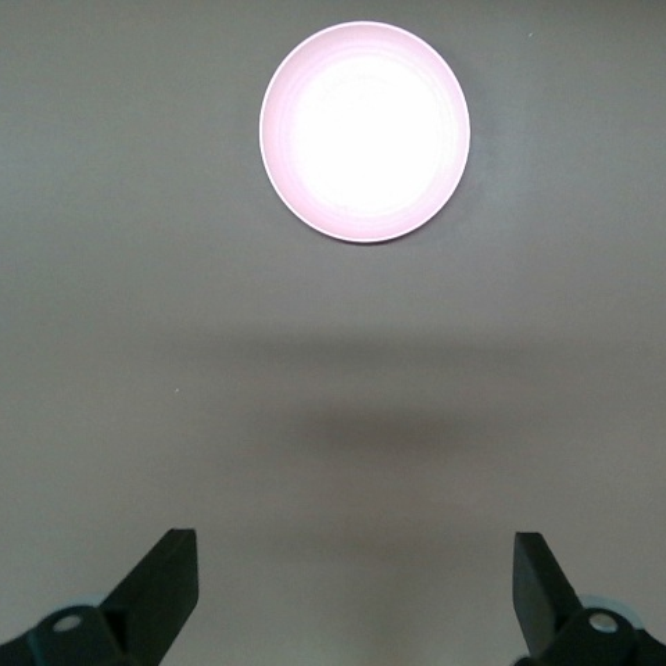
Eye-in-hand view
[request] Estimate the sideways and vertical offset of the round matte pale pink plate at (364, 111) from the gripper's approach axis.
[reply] Aligning the claw with the round matte pale pink plate at (364, 111) in the tool frame takes 1.6 centimetres to the left and 24.8 centimetres up.
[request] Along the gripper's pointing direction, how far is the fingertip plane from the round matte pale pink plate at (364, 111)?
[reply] Measured along the approach axis, the fingertips are short of the round matte pale pink plate at (364, 111) by 37.2 centimetres.
